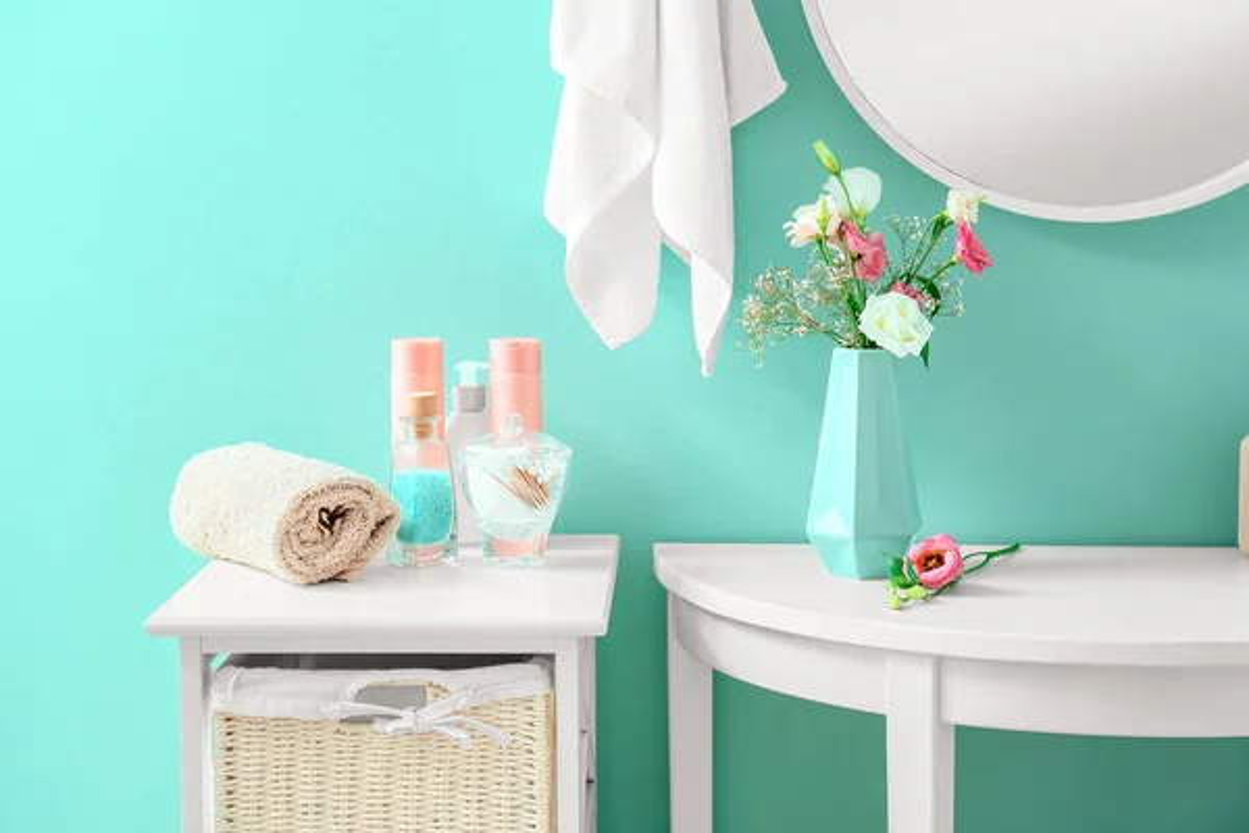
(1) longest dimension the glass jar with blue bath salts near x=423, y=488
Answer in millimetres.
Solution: about 156 millimetres
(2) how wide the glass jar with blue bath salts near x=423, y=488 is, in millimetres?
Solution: about 56 millimetres
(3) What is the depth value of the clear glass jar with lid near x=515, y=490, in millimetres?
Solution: about 1979 millimetres
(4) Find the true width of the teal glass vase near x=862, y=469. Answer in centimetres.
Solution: about 8.3 centimetres
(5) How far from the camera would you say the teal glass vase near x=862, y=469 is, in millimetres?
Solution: about 1949 millimetres
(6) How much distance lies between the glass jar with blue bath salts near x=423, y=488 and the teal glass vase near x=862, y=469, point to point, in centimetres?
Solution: about 39.2 centimetres
